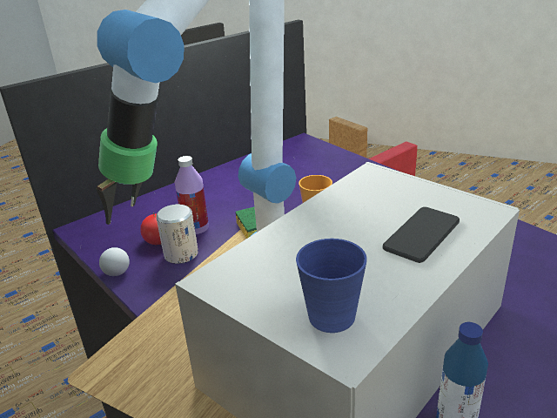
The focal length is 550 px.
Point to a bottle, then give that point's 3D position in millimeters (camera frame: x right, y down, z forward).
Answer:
(463, 375), at (244, 220, 713)

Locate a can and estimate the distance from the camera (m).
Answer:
(177, 233), 1.148 m

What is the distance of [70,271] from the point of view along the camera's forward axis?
141.5cm

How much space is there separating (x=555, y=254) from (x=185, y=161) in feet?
2.688

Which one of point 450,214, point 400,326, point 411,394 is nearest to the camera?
point 400,326

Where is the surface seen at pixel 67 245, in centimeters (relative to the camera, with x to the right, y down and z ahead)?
(-48.3, 8.3, 128.3)

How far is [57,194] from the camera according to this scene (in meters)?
1.319

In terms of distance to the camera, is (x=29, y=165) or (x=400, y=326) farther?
(x=29, y=165)

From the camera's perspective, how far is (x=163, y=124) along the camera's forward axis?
143.2cm

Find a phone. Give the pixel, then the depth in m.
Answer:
[421,234], 0.842 m

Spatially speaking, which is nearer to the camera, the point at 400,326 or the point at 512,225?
the point at 400,326

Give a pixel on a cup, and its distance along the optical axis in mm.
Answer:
[332, 294], 639 mm

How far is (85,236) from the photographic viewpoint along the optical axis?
1309 mm

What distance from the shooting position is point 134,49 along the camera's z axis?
68.6 centimetres

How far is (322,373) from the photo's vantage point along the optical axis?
630 millimetres

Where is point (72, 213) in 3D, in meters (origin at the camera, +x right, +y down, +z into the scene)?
(-0.500, 0.012, 1.362)

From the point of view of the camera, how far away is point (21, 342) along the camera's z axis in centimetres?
214.4

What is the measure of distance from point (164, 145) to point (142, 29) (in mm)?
786

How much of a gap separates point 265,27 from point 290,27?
672 mm

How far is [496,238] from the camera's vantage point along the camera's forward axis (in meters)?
0.849

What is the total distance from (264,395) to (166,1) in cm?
54.4
